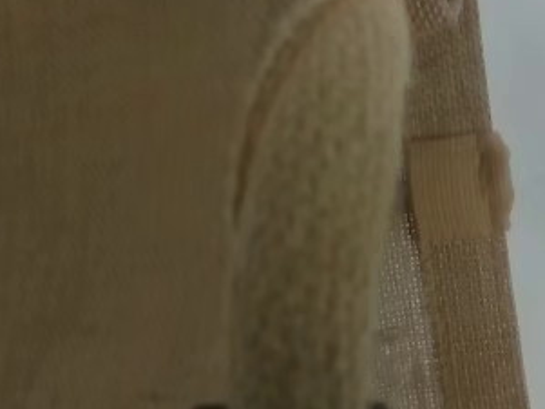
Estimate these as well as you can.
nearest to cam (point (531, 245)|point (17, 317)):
Point (17, 317).
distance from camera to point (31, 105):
41 cm.
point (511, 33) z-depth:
50 cm.
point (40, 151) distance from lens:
40 cm.
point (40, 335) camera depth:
40 cm.
